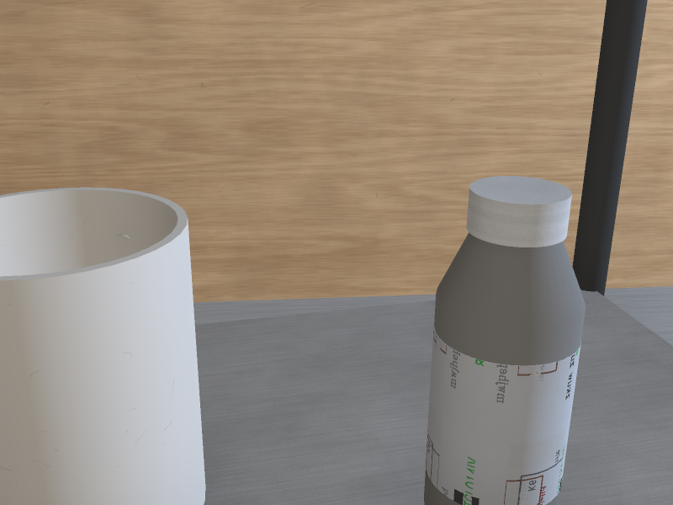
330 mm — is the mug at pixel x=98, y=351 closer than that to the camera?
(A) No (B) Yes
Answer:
(B) Yes
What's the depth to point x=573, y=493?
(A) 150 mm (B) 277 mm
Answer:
(B) 277 mm
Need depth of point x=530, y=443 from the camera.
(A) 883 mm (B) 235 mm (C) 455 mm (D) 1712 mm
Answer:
(B) 235 mm
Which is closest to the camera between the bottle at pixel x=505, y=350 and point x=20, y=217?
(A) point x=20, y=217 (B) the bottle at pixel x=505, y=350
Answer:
(B) the bottle at pixel x=505, y=350
